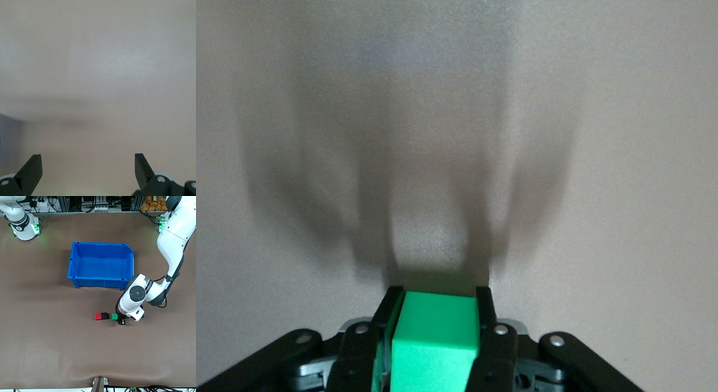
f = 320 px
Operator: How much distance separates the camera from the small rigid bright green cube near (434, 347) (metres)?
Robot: 0.123 m.
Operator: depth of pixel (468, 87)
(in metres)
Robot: 0.131 m.
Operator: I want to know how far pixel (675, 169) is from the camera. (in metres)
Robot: 0.145 m.
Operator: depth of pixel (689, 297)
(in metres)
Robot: 0.169 m.
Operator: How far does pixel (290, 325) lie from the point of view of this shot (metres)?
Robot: 0.163 m.
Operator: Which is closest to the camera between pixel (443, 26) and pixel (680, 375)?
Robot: Pixel (443, 26).
